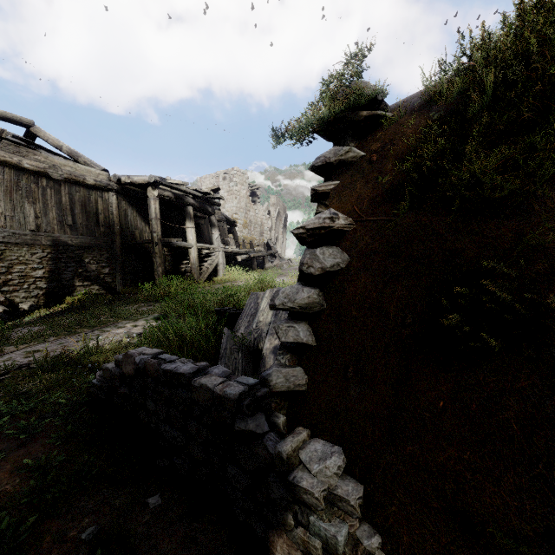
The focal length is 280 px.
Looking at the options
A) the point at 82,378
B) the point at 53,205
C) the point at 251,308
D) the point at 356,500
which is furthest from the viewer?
the point at 53,205

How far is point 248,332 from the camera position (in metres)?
4.79

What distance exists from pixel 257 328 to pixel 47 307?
28.4ft

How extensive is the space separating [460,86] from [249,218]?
29.6m

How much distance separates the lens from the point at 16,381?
12.5 ft

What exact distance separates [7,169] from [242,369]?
10749 millimetres

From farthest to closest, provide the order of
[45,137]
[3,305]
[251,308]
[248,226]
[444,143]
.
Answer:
[248,226] → [45,137] → [3,305] → [251,308] → [444,143]

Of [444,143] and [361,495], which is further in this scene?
[444,143]

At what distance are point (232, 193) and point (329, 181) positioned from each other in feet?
92.3

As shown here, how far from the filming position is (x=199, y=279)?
12.9m

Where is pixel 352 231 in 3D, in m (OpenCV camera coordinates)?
(0.51, -0.31, 1.88)

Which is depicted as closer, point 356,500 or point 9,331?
point 356,500

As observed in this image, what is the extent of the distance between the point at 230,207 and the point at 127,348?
25.4m

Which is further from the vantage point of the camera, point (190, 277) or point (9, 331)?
point (190, 277)

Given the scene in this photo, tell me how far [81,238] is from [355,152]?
39.4 ft

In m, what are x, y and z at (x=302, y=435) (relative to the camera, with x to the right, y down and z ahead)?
(0.14, 0.91, 1.60)

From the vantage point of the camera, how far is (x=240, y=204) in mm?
29156

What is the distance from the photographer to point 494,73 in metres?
1.39

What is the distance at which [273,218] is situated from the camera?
37250 millimetres

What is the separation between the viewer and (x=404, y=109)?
2.02 metres

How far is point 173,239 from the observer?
1174 centimetres

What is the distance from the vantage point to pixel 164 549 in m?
1.70

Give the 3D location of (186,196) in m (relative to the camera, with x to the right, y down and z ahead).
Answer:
(-4.46, -3.95, 13.53)
